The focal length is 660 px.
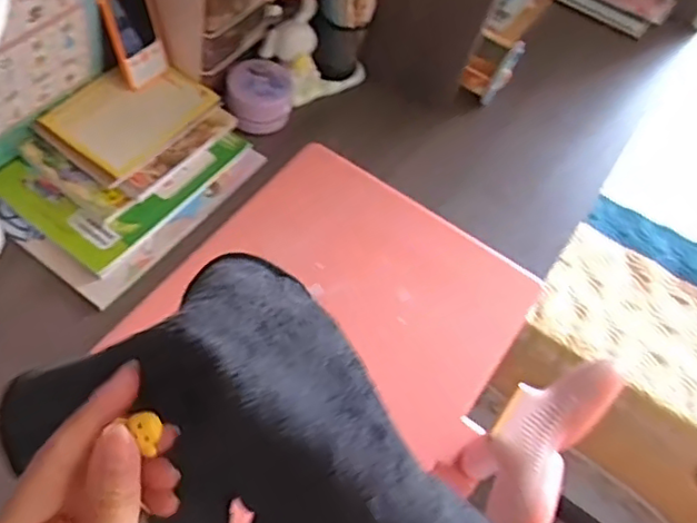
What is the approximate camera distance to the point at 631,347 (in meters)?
1.110

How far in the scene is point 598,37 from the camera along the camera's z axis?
1.110 meters

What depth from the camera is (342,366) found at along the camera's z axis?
25.0cm

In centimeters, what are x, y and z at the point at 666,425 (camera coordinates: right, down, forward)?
(44.3, 23.7, 107.7)

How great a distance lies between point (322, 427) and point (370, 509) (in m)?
0.036

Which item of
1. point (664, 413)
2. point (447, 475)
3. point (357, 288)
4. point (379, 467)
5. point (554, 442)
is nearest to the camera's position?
point (379, 467)

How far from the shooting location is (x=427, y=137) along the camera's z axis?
906mm

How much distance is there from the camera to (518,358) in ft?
3.742

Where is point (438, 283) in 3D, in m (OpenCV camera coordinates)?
(0.088, 0.023, 0.748)

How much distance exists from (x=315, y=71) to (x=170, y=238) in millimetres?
308

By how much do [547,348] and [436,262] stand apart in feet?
1.398

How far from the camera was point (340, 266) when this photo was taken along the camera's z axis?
728mm

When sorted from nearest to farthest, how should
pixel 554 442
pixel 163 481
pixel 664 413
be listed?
pixel 163 481
pixel 554 442
pixel 664 413

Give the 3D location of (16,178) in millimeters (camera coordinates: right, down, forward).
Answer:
(-373, -93, 684)

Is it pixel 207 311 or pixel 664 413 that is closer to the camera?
pixel 207 311

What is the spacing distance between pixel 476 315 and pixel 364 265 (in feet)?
0.424

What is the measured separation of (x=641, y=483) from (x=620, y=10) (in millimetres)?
734

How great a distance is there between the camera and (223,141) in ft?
2.574

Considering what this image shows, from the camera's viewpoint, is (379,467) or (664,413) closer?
(379,467)

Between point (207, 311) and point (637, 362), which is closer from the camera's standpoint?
point (207, 311)

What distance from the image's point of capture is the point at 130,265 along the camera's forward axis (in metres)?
0.681

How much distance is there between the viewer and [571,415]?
58.5cm

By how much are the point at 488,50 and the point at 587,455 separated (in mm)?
720
